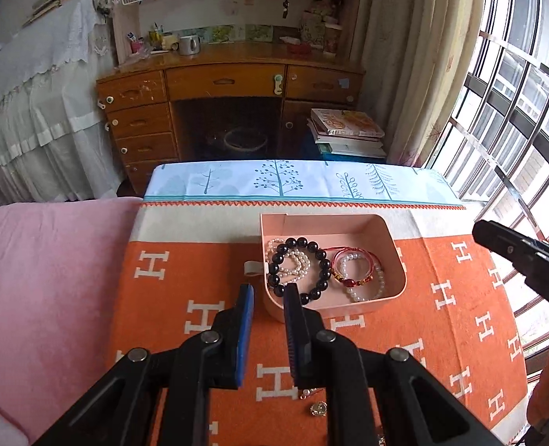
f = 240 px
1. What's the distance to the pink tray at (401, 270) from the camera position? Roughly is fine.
approx. 0.27 metres
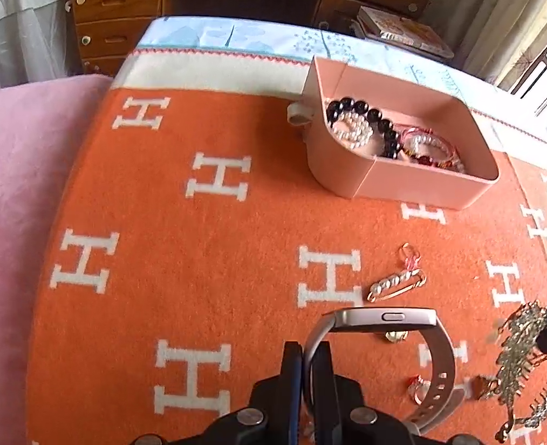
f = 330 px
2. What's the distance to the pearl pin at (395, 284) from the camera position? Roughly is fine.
approx. 0.22 metres
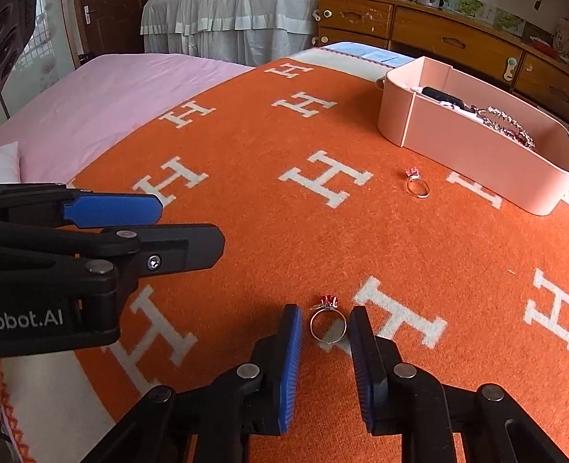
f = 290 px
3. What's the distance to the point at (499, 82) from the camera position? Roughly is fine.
approx. 0.70 metres
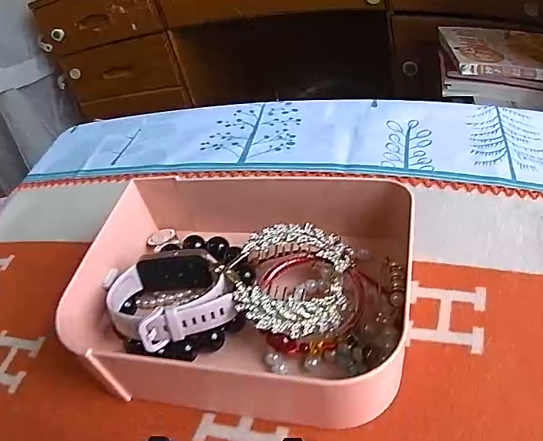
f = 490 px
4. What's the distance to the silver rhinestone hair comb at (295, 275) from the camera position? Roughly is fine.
approx. 0.25 metres
